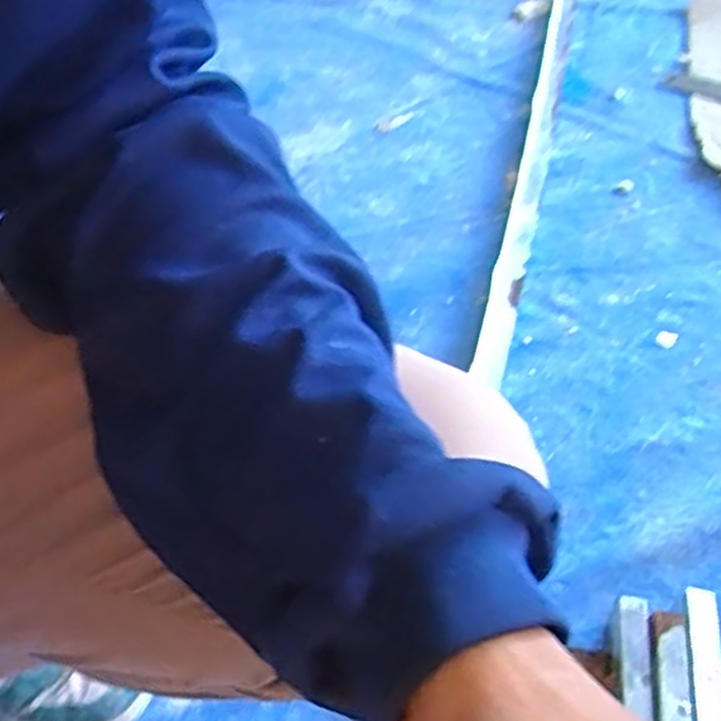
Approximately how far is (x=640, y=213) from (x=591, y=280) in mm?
121

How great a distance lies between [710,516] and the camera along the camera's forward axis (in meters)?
0.63

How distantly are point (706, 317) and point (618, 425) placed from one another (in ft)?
0.53

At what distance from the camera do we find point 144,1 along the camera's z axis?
26.8cm

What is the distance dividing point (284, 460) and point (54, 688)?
44.5 cm

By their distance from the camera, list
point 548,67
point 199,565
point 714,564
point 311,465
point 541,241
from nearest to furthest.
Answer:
point 311,465 < point 199,565 < point 714,564 < point 541,241 < point 548,67

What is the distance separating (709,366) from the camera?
0.72 meters

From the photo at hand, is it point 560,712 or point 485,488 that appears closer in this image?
point 560,712

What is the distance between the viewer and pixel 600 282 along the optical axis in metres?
0.80

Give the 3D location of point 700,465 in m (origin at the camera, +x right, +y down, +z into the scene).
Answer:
(0.287, 0.089, 0.664)

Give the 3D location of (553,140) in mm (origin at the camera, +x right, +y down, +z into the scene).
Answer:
(234, -266, 944)

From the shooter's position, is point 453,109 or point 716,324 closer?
point 716,324

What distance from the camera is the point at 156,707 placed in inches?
24.11

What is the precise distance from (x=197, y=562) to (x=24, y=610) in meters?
0.09

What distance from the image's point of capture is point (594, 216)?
0.86 metres

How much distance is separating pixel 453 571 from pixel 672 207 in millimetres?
778

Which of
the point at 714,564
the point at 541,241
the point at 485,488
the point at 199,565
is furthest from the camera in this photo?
the point at 541,241

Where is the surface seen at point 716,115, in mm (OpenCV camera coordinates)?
(443, -305, 956)

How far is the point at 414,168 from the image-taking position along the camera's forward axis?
958 millimetres

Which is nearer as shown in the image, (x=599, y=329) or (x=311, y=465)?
(x=311, y=465)

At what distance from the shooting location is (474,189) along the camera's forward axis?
923 millimetres

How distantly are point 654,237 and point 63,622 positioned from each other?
2.312 ft

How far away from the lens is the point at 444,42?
3.650 feet
